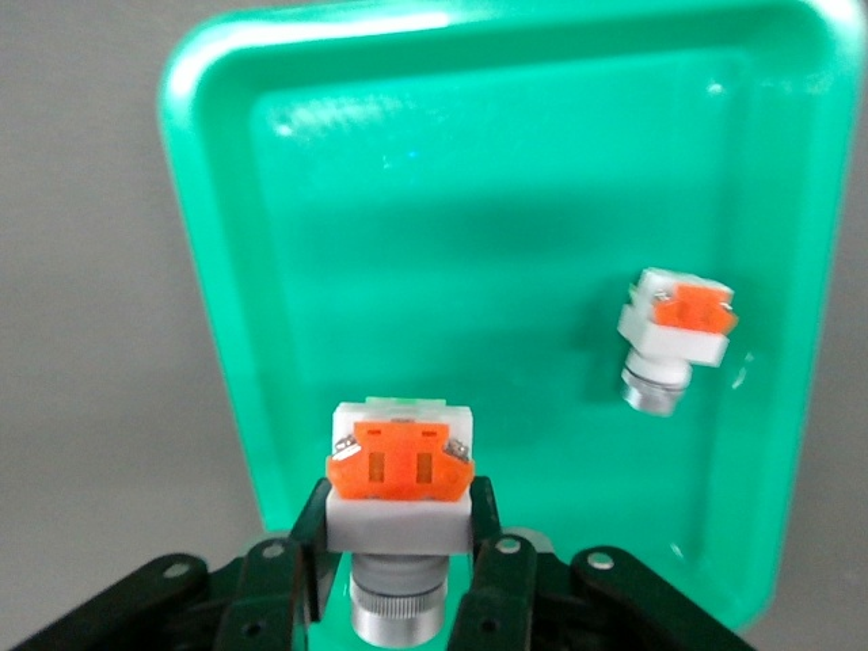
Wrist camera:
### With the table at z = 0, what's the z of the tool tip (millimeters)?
108

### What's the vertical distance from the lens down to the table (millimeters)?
241

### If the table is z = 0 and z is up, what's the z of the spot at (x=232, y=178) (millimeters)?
17

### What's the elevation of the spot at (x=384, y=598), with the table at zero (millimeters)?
134

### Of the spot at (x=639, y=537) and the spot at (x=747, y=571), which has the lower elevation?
spot at (x=639, y=537)

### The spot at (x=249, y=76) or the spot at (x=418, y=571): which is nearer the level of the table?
spot at (x=249, y=76)

